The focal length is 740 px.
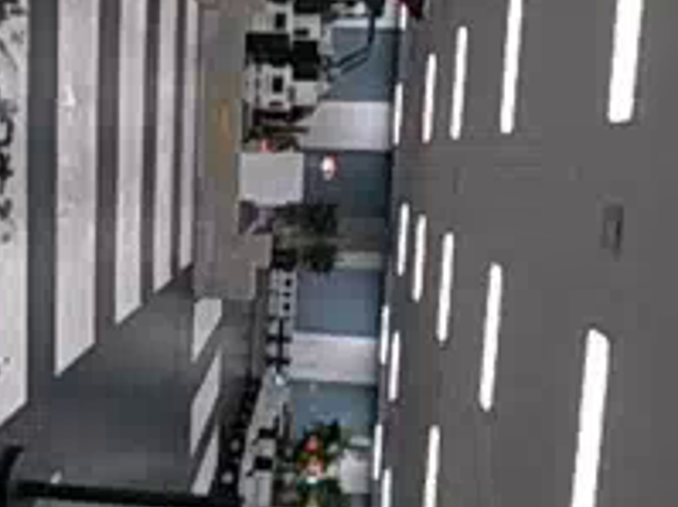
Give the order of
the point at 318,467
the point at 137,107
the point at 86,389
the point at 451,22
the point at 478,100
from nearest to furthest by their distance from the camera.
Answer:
the point at 86,389 → the point at 137,107 → the point at 478,100 → the point at 451,22 → the point at 318,467

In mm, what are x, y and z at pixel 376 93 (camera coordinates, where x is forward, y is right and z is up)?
(14833, 694, 3192)

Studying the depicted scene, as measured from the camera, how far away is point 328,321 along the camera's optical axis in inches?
618.72

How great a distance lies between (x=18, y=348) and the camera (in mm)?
2713

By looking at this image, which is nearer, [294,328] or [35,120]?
[35,120]

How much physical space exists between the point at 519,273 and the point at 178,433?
308.1 cm

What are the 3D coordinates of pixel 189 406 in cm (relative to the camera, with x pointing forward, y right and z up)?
(669.0, -138.4, -140.4)

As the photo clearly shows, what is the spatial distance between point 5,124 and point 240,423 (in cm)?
850.3

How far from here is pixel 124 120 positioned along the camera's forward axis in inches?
157.75

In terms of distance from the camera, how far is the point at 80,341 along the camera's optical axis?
3462 millimetres

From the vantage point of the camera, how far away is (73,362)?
336.4cm

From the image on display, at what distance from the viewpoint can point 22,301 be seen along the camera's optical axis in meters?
2.71

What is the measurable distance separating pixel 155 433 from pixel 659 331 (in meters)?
3.31

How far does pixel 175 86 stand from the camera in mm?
5280

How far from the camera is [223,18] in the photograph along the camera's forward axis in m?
6.79

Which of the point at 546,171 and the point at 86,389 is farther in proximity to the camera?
the point at 546,171

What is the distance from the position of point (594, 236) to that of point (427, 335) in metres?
5.73

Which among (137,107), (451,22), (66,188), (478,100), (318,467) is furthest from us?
(318,467)

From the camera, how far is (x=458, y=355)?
26.333ft

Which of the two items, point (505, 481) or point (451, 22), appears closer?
point (505, 481)

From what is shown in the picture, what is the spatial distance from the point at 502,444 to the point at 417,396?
4.04m

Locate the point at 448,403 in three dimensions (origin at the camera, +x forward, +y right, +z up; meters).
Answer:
(8.322, 1.145, -1.625)

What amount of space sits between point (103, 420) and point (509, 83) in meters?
4.42
